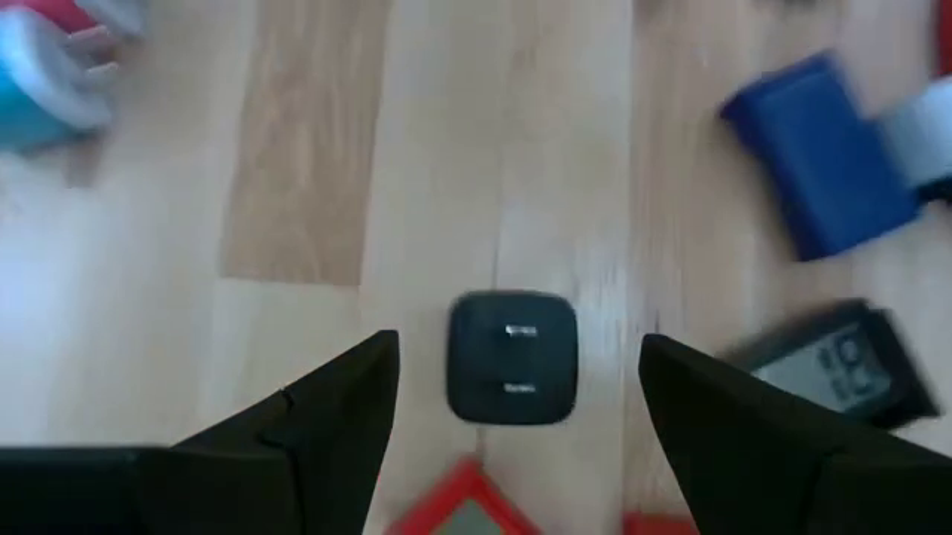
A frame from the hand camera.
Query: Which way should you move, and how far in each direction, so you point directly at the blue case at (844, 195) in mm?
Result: 105 millimeters to the right; 25 millimeters up.
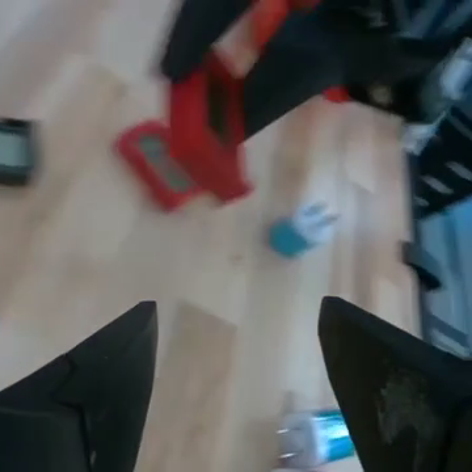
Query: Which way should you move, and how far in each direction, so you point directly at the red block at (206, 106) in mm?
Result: 10 millimeters to the left; 49 millimeters up.
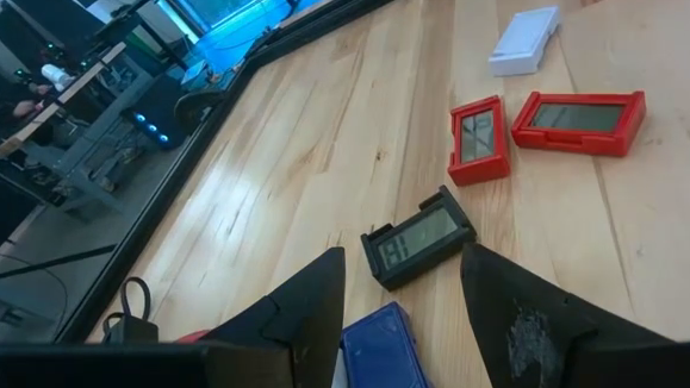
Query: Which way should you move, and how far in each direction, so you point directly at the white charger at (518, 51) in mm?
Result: 97 millimeters to the right; 56 millimeters up.
